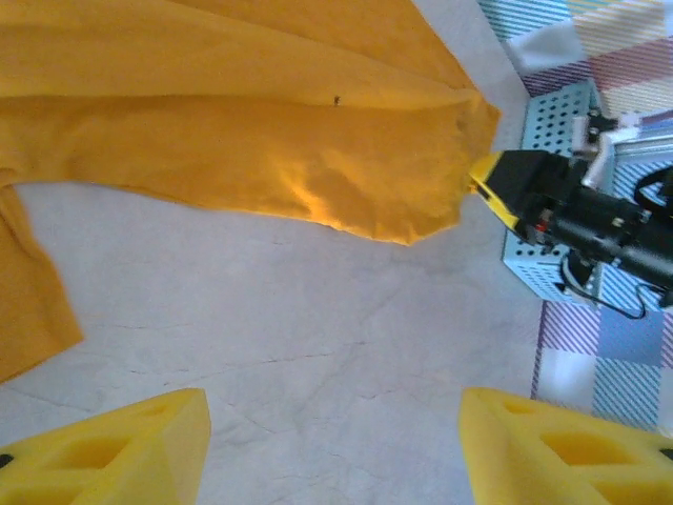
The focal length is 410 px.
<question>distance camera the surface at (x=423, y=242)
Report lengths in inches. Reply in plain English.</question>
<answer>Along the camera's viewing axis, the surface at (x=423, y=242) is 16.5 inches out.</answer>
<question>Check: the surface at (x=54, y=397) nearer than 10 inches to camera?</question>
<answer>yes</answer>
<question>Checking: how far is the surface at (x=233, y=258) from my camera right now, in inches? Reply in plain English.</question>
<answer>The z-distance from the camera to the surface at (x=233, y=258) is 10.0 inches.</answer>
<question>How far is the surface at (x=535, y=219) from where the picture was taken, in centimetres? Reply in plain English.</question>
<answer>The surface at (x=535, y=219) has a depth from the camera of 37.7 centimetres.</answer>
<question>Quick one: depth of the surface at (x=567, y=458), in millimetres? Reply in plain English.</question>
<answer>Looking through the camera, the surface at (x=567, y=458) is about 71 millimetres away.</answer>
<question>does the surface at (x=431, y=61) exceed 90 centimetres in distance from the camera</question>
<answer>no</answer>
